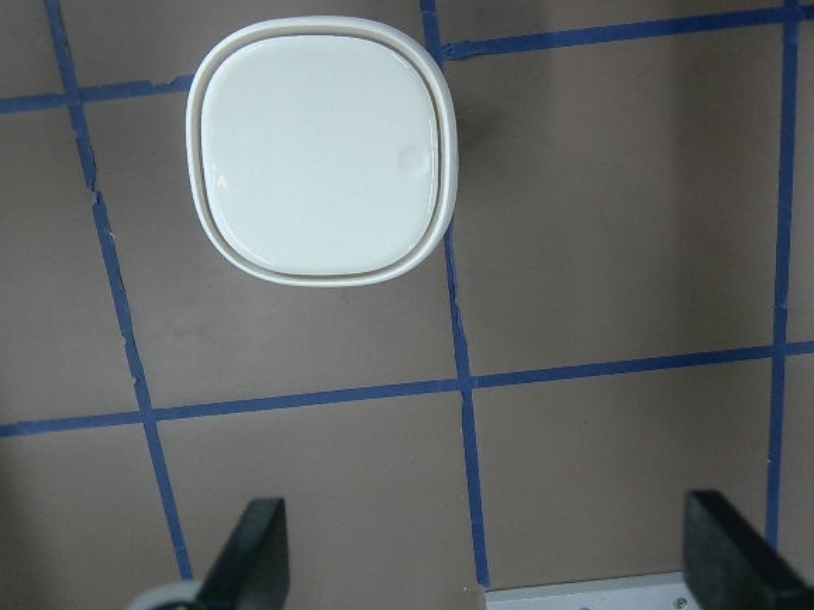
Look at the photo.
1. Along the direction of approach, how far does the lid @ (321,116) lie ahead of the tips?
0.159 metres
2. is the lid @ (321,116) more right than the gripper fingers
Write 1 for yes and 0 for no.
0
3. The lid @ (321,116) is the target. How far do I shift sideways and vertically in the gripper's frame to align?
left by 0.065 metres, up by 0.118 metres
